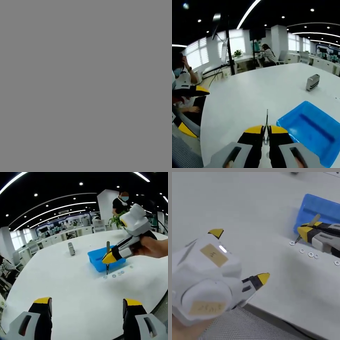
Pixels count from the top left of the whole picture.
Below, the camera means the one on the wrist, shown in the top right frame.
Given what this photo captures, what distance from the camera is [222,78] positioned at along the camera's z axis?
607 mm

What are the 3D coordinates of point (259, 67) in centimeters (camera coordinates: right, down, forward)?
(8.7, -51.8, 231.8)

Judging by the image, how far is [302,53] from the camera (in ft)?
7.400

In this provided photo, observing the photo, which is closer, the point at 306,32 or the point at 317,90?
the point at 317,90

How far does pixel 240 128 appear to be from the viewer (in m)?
0.184

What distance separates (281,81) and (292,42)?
5709 mm

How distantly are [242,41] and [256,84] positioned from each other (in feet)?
13.859

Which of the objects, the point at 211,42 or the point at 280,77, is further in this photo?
the point at 211,42

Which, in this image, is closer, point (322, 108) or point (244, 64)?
point (322, 108)

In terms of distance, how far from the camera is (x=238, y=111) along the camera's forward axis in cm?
25.0

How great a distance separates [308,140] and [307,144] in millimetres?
12

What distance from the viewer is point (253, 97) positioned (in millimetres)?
318

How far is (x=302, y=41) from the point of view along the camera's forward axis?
4.591m

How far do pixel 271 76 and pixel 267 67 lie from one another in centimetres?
25.6

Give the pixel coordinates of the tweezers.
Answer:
[267,122]

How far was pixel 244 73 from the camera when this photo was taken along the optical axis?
2.146 feet

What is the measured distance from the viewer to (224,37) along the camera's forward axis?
3236 millimetres

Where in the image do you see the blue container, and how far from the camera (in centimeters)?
(314,134), 11.5 centimeters

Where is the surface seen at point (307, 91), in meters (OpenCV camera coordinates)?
(0.255, 0.032, 0.299)
